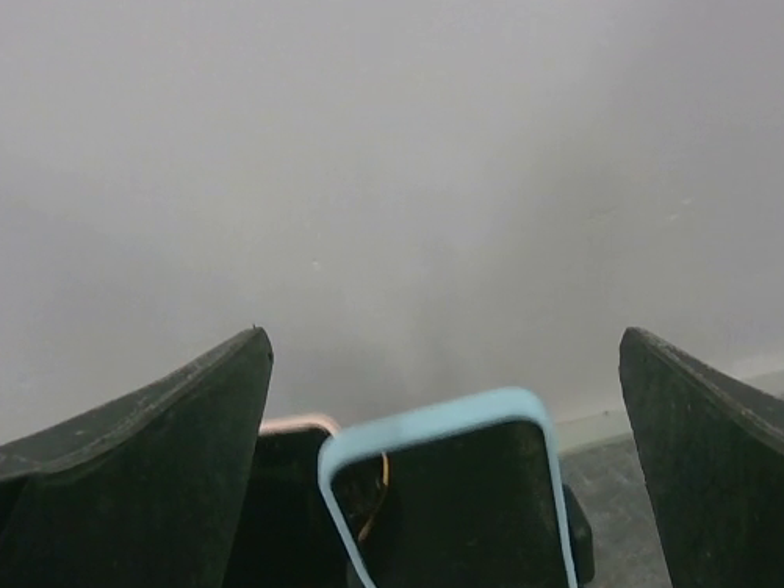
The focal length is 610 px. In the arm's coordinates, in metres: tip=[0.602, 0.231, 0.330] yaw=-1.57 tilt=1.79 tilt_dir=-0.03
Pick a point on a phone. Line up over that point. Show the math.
Phone: at (463, 551)
Spot straight below the gripper: (488, 571)
Gap right in the picture ≈ -0.008 m
Gap up in the picture ≈ 0.003 m
Picture right, in the arm's axes = (cos(yaw), sin(yaw)) = (cos(-1.57), sin(-1.57)) = (0.001, -1.000)
Picture up, in the arm's axes = (-sin(yaw), cos(yaw)) = (1.000, 0.001)
Move = gap right * picture right + gap up * picture up = -0.008 * (0.001, -1.000) + 0.003 * (1.000, 0.001) = (0.003, 0.008) m
Target = tip + move = (0.602, 0.231) + (0.003, 0.008) = (0.605, 0.239) m
Distance to move = sqrt(0.003^2 + 0.008^2) = 0.009 m
Lined up before moving (within 0.02 m)? 0.009 < 0.02, so yes
